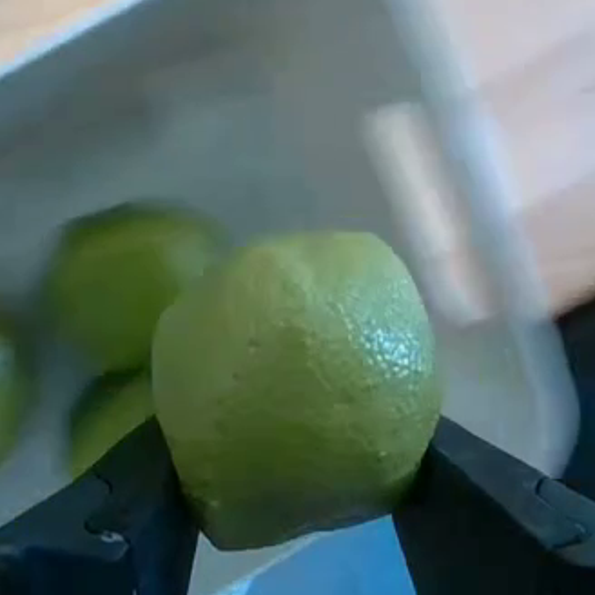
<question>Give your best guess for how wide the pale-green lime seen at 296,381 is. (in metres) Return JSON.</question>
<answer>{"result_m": 0.038}</answer>
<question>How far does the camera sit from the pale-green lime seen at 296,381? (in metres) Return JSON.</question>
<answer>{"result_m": 0.073}</answer>
